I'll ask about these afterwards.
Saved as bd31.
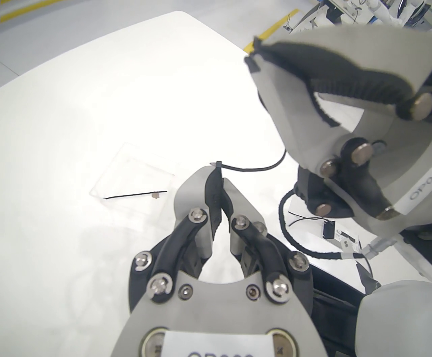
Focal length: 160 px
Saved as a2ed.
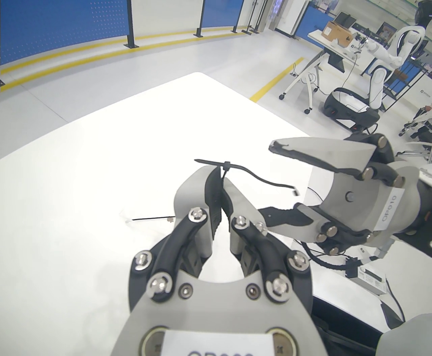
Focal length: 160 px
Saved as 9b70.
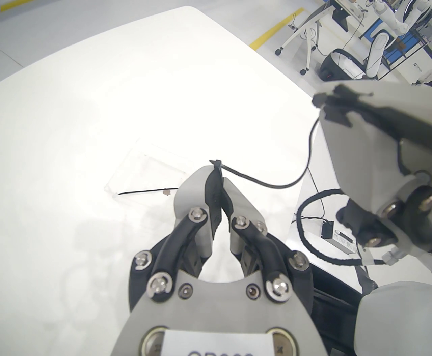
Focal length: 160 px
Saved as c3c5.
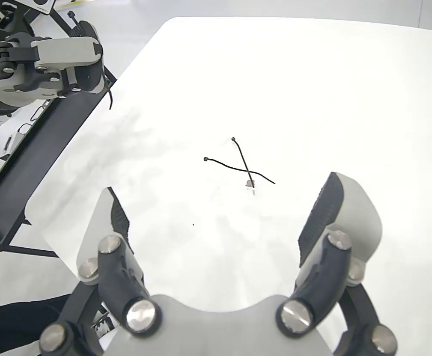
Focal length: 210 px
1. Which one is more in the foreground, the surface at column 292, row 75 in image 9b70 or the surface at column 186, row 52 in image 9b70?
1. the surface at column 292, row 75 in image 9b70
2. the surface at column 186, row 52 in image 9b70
2. the surface at column 186, row 52 in image 9b70
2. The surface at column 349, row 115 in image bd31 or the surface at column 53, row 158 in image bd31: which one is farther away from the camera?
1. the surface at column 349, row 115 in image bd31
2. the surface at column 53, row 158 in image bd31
1. the surface at column 349, row 115 in image bd31
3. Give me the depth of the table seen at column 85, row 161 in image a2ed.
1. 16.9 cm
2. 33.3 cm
2. 33.3 cm
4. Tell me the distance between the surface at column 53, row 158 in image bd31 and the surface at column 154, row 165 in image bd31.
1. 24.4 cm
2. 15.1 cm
2. 15.1 cm
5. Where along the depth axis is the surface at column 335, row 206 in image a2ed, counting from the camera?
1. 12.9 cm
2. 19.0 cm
1. 12.9 cm
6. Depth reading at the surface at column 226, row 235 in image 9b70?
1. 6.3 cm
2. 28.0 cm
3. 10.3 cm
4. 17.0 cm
2. 28.0 cm
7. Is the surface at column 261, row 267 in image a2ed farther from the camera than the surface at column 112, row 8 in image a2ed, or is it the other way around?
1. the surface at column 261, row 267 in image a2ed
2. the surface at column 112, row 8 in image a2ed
2. the surface at column 112, row 8 in image a2ed
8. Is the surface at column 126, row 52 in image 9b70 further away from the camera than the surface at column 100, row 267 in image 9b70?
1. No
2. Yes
2. Yes
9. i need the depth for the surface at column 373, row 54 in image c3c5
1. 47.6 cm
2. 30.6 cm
2. 30.6 cm
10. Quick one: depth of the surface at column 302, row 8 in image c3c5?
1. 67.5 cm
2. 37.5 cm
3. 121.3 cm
3. 121.3 cm
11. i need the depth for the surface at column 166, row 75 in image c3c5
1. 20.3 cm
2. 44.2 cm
2. 44.2 cm
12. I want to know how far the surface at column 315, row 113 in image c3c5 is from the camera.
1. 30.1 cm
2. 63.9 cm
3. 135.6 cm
1. 30.1 cm
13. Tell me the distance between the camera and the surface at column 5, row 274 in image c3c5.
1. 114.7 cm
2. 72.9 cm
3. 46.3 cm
1. 114.7 cm
